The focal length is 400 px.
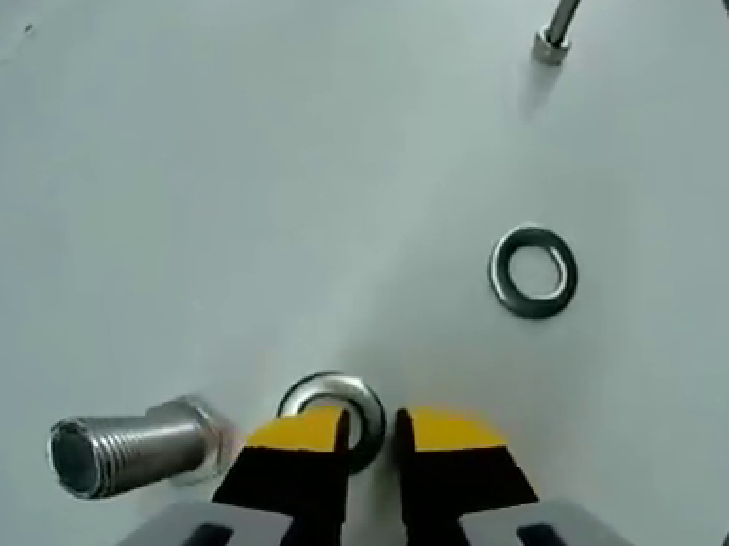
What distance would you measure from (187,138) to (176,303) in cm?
7.6

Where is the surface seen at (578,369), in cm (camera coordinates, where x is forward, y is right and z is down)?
(13.1, 7.9, 3.8)

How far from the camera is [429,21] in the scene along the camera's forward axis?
0.182 metres

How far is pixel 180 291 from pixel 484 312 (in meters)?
0.114

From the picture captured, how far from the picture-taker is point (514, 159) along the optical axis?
156 millimetres

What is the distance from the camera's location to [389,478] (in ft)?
0.402

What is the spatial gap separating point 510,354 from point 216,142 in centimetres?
14.9

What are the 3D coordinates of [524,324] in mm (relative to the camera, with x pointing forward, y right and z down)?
(137, 58, 19)

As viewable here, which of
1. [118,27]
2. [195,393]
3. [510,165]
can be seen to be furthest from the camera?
[118,27]

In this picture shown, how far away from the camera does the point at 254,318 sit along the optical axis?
0.139 meters

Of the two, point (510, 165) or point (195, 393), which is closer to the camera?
point (195, 393)

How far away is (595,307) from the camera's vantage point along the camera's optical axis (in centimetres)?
13.7

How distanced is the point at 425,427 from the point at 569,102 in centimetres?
16.4

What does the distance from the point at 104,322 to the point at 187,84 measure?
123 mm

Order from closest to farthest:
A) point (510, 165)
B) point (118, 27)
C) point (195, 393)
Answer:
point (195, 393) < point (510, 165) < point (118, 27)

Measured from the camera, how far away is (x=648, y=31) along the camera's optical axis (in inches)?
7.36

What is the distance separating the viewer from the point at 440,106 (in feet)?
0.539

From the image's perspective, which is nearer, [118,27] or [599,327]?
[599,327]

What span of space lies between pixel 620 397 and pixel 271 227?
0.498 feet

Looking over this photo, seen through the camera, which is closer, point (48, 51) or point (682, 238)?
point (682, 238)

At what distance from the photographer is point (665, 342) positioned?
0.131 metres

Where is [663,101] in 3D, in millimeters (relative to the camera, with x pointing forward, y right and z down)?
(168, 175, -94)

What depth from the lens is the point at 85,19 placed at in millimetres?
204
